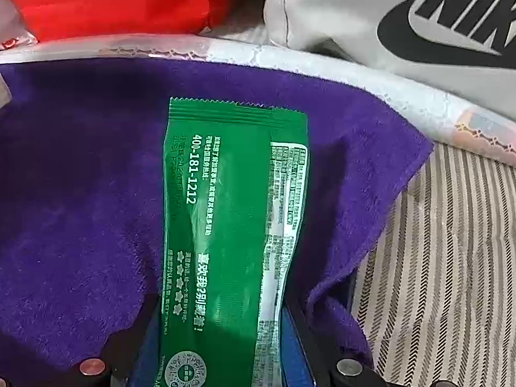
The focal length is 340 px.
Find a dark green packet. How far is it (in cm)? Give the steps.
Position in the image: (233, 161)
Edges: (163, 260), (287, 270)
Apparent span = √((287 − 163)² + (270 − 260)²) = 124 px
Physical span ≈ 4.2 cm
Distance from the camera = focal length × physical span ÷ apparent span = 340 × 4.2 ÷ 124 = 11.5 cm
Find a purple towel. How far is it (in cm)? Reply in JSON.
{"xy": [10, 247], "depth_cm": 17.3}
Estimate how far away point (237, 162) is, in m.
0.115
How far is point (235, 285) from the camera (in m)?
0.110
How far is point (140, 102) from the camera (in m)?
0.203
